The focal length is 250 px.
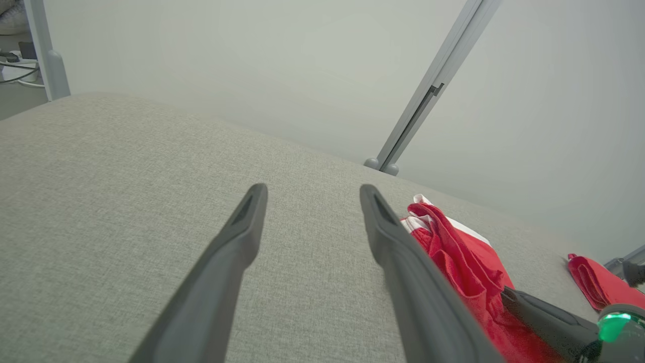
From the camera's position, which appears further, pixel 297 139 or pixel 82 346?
pixel 297 139

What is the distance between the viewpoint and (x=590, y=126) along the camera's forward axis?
63.7cm

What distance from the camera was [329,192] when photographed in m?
0.347

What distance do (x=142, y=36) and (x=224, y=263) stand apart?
0.785 m

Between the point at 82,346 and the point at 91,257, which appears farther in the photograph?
the point at 91,257

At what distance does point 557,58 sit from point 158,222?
2.763ft

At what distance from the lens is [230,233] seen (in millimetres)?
75

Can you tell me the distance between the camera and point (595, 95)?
0.592 meters

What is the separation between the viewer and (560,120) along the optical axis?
0.636 m

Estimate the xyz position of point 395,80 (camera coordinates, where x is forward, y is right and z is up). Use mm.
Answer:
(620, 185, 231)

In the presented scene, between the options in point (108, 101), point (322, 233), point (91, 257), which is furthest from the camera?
point (108, 101)

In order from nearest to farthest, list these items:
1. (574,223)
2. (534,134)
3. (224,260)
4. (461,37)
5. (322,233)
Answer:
(224,260), (322,233), (461,37), (534,134), (574,223)

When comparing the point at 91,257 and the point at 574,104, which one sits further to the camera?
the point at 574,104

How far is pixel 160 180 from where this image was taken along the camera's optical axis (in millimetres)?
272

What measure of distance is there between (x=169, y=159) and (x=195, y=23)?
1.501 ft

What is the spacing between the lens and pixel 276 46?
59.8 centimetres

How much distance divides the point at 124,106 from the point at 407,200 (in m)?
0.471

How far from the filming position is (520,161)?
716 mm

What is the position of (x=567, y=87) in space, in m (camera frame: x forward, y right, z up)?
(0.591, 0.610, 0.211)

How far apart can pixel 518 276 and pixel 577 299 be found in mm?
107

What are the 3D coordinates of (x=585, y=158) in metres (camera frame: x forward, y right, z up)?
(0.687, 0.763, 0.042)

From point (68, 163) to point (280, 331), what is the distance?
0.922ft

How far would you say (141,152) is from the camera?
29.9 centimetres
